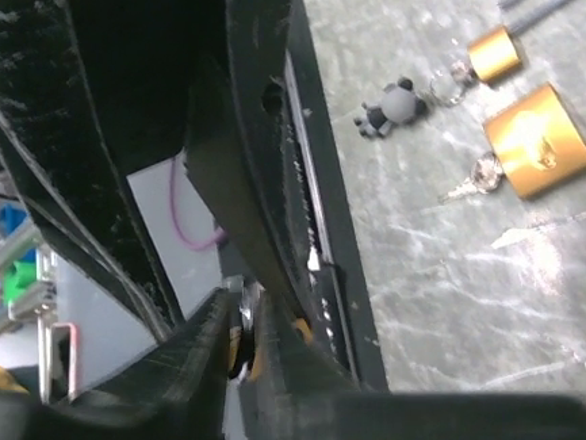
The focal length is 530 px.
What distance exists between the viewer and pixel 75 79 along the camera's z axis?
111mm

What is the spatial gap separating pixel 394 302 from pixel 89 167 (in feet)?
0.997

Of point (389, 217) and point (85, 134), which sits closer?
point (85, 134)

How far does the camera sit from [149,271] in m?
0.141

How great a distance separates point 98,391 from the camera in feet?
0.253

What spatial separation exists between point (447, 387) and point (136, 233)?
284 millimetres

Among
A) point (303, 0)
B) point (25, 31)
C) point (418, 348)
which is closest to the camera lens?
point (25, 31)

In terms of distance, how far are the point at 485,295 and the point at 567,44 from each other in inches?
6.44

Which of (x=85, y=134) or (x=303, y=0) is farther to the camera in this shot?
(x=303, y=0)

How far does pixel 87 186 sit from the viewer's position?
126 mm

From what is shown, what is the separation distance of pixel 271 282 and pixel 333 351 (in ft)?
0.872

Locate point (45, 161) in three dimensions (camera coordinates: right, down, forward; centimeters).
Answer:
(-5.6, -1.3, 11.7)

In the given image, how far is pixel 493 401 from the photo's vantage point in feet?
0.115

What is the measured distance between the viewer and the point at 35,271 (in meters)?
0.886

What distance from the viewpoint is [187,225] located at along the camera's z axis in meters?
0.572

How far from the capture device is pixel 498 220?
350 millimetres

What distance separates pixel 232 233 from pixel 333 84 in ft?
1.013

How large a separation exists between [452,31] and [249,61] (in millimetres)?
302

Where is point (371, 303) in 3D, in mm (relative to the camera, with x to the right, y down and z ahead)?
(59, 64, 407)

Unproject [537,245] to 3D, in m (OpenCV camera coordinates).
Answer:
(0.149, 0.016, 0.331)

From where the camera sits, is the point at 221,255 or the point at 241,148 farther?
the point at 221,255

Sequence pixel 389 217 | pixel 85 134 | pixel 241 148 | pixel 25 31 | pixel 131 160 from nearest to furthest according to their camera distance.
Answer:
pixel 25 31 → pixel 85 134 → pixel 241 148 → pixel 131 160 → pixel 389 217

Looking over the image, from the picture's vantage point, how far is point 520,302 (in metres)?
0.333
